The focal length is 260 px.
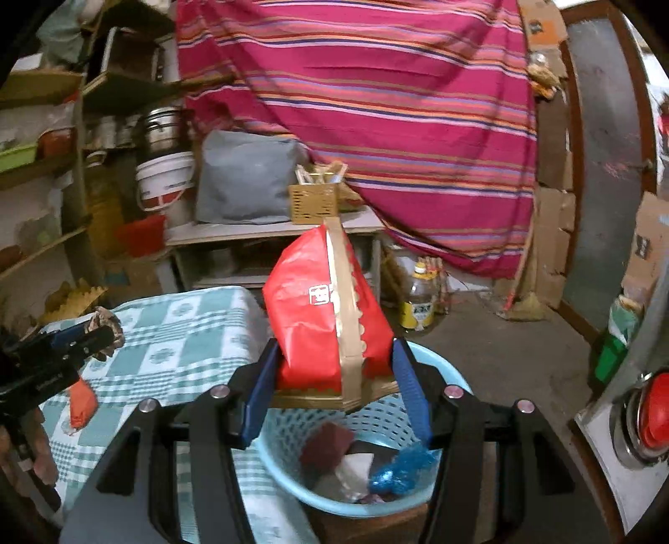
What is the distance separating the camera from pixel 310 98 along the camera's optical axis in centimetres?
90.2

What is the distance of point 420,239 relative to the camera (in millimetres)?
1209

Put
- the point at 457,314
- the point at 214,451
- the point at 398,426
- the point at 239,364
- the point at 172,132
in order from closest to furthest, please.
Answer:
1. the point at 214,451
2. the point at 239,364
3. the point at 398,426
4. the point at 172,132
5. the point at 457,314

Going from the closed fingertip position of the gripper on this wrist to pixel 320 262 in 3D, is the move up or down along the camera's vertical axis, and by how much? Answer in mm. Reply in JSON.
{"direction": "up", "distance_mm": 43}

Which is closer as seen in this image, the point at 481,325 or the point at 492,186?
the point at 492,186

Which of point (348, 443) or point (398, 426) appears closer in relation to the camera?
point (348, 443)

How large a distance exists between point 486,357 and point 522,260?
61.3 centimetres

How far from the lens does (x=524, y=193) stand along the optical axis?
3.565 feet

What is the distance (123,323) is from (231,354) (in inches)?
12.97

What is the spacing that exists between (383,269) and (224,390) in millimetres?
1084

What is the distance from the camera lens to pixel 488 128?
937 millimetres

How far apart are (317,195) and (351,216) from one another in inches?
6.90

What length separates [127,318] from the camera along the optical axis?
44.8cm

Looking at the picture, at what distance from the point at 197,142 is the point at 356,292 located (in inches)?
51.20

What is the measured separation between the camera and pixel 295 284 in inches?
4.90

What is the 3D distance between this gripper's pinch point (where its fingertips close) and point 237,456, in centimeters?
19.6

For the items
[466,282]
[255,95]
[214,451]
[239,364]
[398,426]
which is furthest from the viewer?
[466,282]

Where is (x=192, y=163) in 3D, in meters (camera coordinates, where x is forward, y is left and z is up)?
(0.953, 0.643, 0.499)

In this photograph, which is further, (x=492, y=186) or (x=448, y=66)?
(x=492, y=186)

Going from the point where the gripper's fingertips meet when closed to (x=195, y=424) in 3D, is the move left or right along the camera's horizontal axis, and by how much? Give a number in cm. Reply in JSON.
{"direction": "left", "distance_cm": 4.0}

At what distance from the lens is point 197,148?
100.1 centimetres

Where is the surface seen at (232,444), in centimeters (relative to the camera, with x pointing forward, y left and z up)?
(5.8, 3.0, -4.9)

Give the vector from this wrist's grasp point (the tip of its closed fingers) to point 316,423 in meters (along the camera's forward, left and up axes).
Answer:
(0.242, 0.033, -0.206)

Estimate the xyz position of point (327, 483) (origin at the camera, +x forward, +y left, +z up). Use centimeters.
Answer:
(29.4, 1.3, -31.3)

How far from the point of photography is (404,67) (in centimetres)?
83.4

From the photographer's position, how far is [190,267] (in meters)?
0.901

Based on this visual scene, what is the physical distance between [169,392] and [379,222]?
740mm
